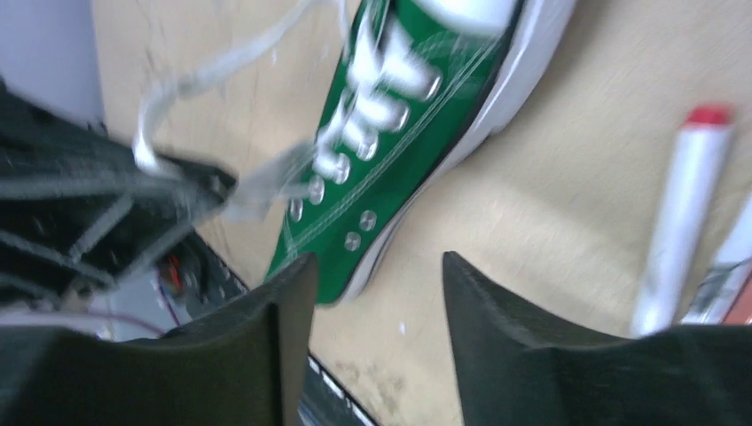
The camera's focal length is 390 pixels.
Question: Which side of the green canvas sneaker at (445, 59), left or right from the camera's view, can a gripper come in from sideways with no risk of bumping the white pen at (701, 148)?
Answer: left

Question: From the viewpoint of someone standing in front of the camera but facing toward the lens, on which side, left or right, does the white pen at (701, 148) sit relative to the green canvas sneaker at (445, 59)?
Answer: left

